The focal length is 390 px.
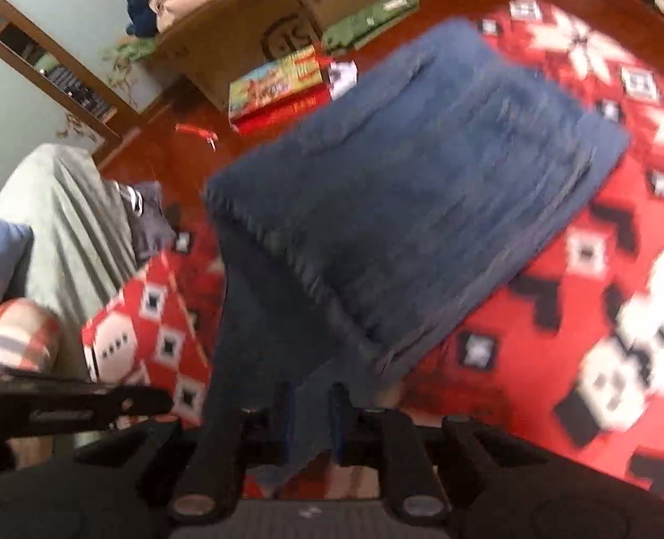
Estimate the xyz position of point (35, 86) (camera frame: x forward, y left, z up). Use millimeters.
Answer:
(1062, 1126, 747)

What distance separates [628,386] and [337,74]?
1.129 meters

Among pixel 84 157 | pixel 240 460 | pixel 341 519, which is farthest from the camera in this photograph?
pixel 84 157

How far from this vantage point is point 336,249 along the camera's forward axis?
0.764ft

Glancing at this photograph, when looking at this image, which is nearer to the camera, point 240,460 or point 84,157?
point 240,460

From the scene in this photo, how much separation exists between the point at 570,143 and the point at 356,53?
1083mm

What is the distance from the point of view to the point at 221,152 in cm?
115.3

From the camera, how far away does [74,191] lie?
2.131 ft

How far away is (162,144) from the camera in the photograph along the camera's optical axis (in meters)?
1.310

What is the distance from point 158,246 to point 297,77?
2.054 feet

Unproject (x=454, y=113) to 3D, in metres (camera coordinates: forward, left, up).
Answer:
(0.240, -0.083, 0.106)

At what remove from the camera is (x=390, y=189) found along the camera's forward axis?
0.235 meters

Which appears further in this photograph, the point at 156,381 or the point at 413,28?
the point at 413,28

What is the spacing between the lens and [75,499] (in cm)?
4.4

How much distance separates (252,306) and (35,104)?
5.149 ft

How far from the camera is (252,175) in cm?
27.6

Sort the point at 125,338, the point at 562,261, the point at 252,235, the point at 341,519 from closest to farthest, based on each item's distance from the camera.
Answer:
the point at 341,519
the point at 562,261
the point at 252,235
the point at 125,338

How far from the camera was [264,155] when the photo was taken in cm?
28.0

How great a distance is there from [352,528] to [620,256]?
236mm

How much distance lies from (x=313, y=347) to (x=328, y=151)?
0.131 meters

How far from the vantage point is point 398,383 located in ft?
0.724

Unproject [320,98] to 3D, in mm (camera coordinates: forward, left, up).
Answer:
(1060, 27, 499)

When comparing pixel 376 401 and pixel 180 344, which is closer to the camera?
pixel 376 401
